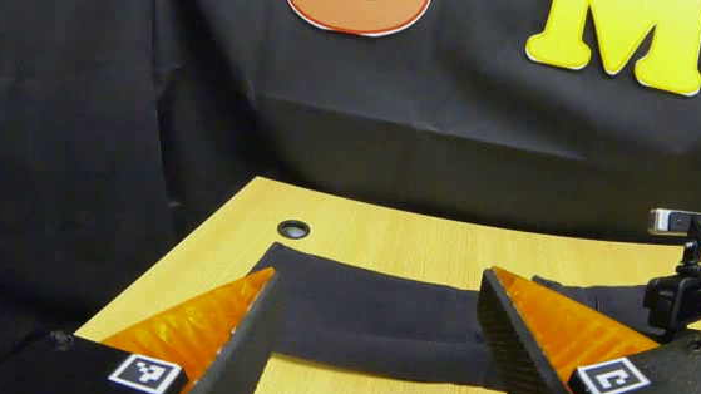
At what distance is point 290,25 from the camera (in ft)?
2.040

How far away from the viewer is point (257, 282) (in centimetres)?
14.5

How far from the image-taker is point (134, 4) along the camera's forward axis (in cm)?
60.7

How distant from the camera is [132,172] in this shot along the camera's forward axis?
781 mm

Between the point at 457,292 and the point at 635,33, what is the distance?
1.796ft

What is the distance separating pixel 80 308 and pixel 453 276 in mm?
894

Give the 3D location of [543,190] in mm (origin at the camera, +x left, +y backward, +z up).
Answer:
(-343, -661, 3)

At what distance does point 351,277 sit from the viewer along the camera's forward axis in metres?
0.550

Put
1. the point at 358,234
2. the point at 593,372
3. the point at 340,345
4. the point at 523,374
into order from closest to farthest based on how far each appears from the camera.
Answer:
the point at 593,372
the point at 523,374
the point at 340,345
the point at 358,234

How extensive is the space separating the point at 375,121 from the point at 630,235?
1.924 feet

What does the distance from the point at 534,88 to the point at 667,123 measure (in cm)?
27.6

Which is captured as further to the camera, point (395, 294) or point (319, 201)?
point (319, 201)

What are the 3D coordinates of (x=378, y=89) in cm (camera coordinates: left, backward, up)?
(-4.4, -63.2, 19.8)

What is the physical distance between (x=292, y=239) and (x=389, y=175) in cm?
22.0

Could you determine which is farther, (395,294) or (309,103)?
(309,103)

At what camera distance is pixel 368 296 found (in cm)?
52.3

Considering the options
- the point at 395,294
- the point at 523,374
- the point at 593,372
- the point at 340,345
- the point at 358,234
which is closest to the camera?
the point at 593,372

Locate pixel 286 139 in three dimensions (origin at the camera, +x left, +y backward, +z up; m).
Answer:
(0.119, -0.724, 0.116)

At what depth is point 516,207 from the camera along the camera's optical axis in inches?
27.30

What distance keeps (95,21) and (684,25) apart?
1064mm

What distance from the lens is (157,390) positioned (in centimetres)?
7.2

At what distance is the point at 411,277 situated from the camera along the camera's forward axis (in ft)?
1.873

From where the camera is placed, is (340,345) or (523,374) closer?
(523,374)
